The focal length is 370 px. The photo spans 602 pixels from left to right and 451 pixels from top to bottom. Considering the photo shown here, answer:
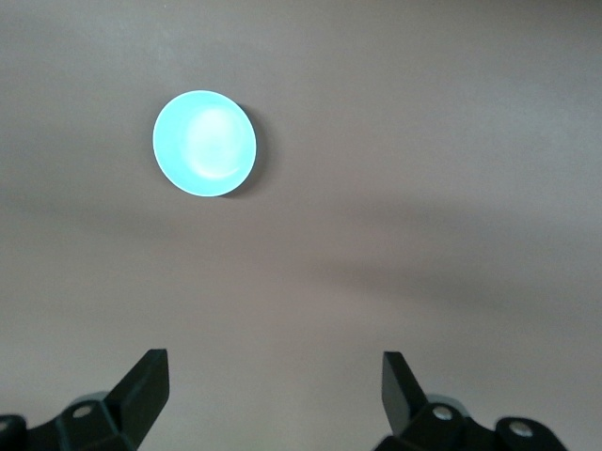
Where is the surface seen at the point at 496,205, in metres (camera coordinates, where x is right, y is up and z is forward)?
(0.249, 0.028, 0.467)

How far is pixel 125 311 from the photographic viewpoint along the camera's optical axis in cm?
52.8

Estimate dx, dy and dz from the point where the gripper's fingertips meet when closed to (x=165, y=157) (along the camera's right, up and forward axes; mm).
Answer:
(-153, 142, 265)

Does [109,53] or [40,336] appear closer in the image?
[109,53]

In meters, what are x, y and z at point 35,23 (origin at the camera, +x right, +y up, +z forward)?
(-0.316, 0.240, 0.426)

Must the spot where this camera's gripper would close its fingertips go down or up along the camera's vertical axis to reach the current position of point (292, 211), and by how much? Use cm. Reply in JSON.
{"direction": "up", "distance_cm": 8.0}

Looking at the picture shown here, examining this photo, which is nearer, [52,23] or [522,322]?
[52,23]

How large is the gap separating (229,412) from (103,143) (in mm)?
439

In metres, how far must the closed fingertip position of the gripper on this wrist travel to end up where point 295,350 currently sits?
0.392

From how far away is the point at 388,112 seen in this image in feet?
1.445

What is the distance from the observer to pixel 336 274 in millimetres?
501

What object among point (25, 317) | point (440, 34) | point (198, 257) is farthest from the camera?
point (25, 317)

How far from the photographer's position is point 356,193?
0.469 m

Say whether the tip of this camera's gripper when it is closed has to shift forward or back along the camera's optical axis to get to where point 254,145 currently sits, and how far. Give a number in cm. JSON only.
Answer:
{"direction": "forward", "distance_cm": 26.0}

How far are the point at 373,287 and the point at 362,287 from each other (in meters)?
0.016

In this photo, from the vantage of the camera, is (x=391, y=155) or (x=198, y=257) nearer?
(x=391, y=155)

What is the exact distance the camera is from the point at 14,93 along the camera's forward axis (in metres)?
0.448

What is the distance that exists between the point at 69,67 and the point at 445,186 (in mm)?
487

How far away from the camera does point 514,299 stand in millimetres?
502

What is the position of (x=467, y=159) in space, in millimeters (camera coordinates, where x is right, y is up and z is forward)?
(205, 85, 452)

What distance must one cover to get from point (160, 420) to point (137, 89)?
50.2 cm

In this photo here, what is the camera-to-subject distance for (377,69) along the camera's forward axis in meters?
0.428

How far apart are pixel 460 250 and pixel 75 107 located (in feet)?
1.732

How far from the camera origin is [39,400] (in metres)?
0.578

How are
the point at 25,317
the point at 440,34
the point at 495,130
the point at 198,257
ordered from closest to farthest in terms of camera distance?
the point at 440,34, the point at 495,130, the point at 198,257, the point at 25,317

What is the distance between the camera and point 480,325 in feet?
1.686

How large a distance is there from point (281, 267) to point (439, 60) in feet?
1.060
